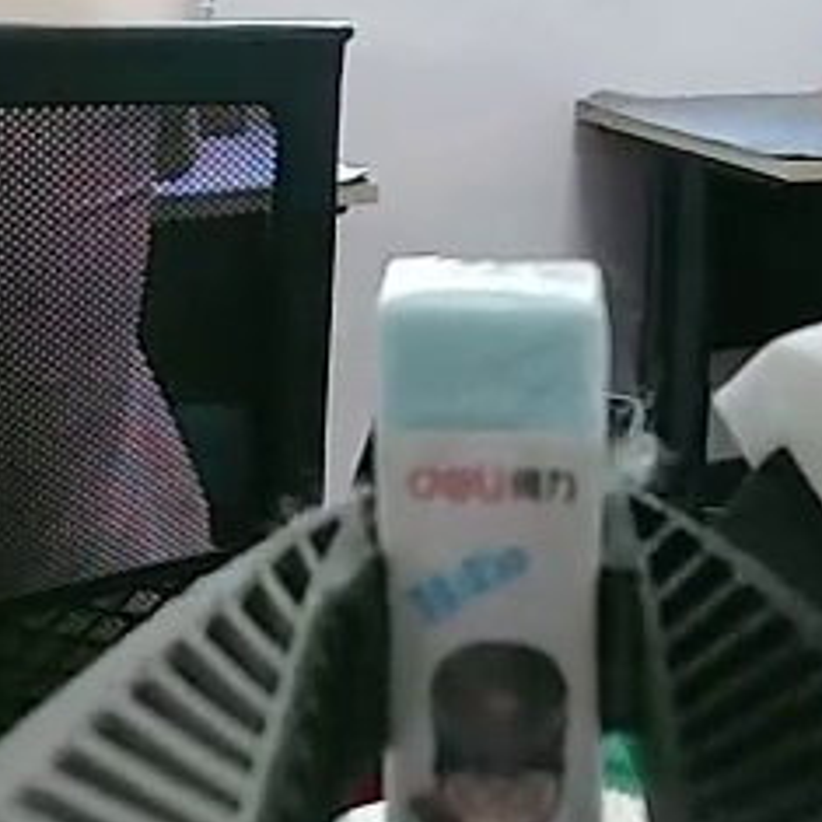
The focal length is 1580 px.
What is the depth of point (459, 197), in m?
2.550
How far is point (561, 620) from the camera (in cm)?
12.5
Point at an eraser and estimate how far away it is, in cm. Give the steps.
Position in the image: (491, 428)
Endpoints: (393, 654), (596, 654)
Size in pixels = 596 − 393 = 203 px
True size ≈ 1.6 cm
Distance from the camera = focal length × true size ÷ size in pixels = 1580 × 1.6 ÷ 203 = 12.5 cm
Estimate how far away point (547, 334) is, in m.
0.124
